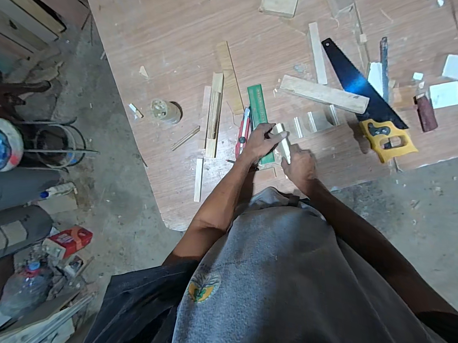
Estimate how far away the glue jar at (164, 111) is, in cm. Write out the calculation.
Opposite edges: (151, 108), (182, 115)
Actual size across the line of sight ≈ 10.1 cm
Apparent size = √((182 - 151)² + (115 - 108)²) = 32 px
Focal length ≈ 200 px
Depth = focal length · actual size / apparent size = 200 · 10.1 / 32 = 63.1 cm
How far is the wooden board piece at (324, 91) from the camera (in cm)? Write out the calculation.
Opposite edges: (281, 82), (367, 107)
Actual size across the line of sight ≈ 26.6 cm
Apparent size = √((367 - 281)² + (107 - 82)²) = 90 px
Depth = focal length · actual size / apparent size = 200 · 26.6 / 90 = 59.1 cm
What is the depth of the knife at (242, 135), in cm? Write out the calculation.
Opposite edges: (249, 106), (237, 158)
Actual size across the line of sight ≈ 17.3 cm
Apparent size = √((249 - 237)² + (158 - 106)²) = 53 px
Depth = focal length · actual size / apparent size = 200 · 17.3 / 53 = 65.3 cm
